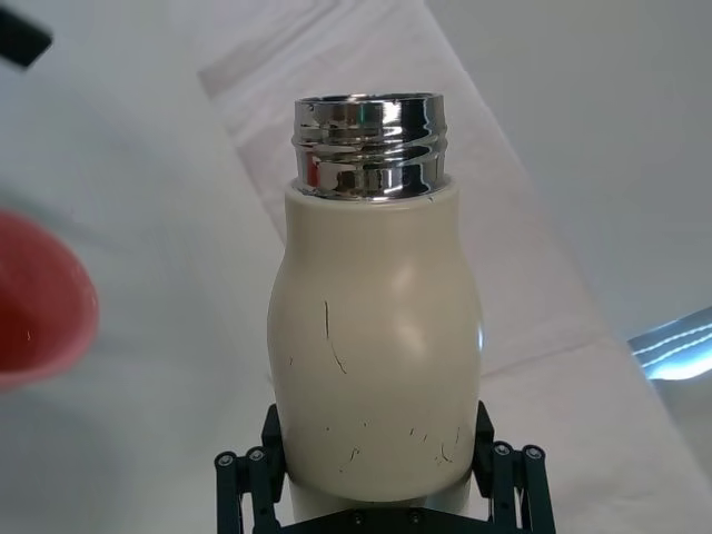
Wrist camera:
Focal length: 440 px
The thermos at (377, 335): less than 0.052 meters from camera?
No.
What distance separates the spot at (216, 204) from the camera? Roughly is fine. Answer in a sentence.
It's roughly 0.47 meters from the lens.
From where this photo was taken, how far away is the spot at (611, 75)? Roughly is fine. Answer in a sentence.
It's roughly 0.62 meters from the lens.
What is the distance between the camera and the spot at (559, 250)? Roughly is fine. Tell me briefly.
0.53 meters.
